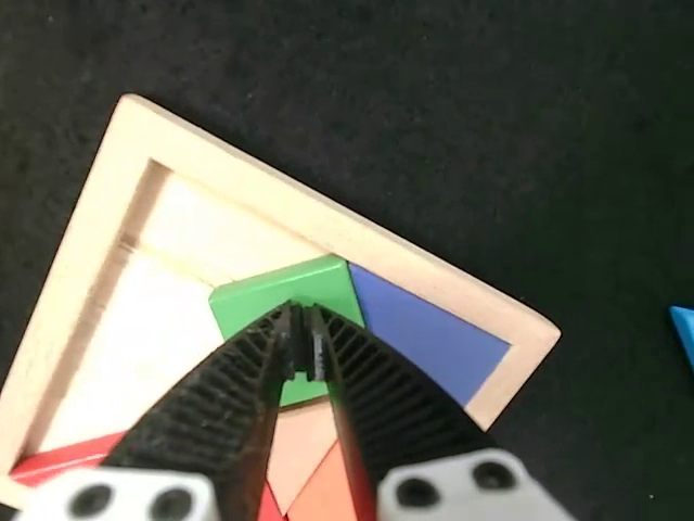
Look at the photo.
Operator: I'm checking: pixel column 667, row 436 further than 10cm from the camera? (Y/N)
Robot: Y
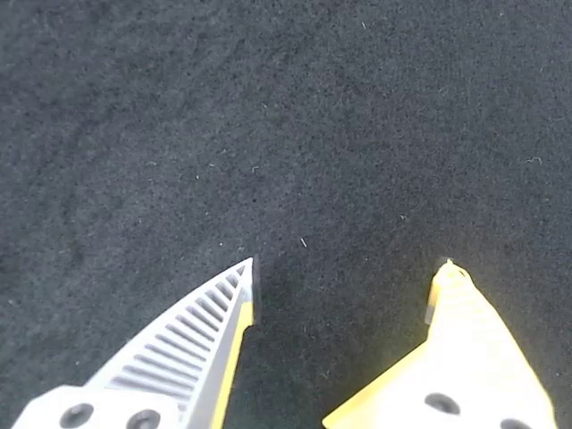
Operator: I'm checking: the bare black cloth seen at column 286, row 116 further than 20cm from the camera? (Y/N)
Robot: N
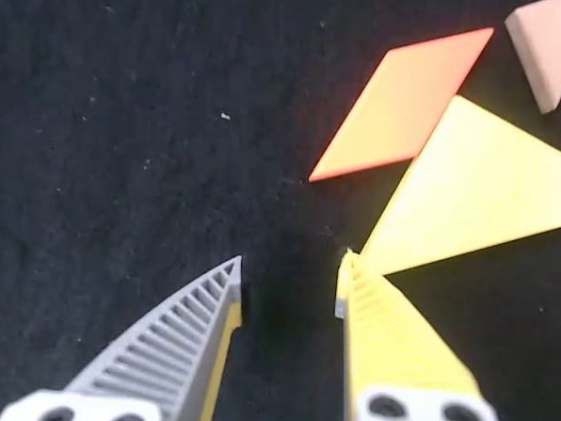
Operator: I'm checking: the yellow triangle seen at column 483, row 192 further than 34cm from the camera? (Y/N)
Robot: N
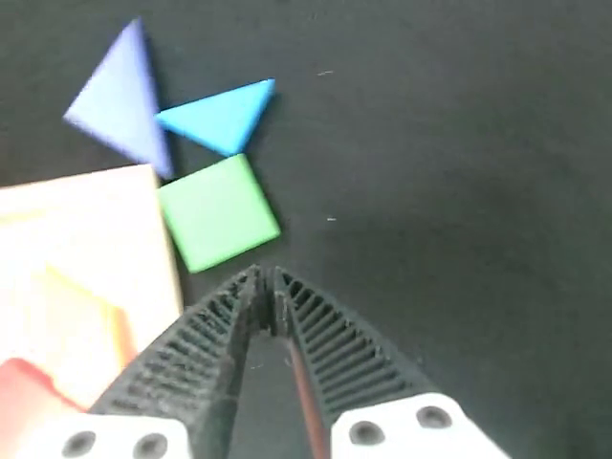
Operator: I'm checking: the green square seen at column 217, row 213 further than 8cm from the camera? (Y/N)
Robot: Y
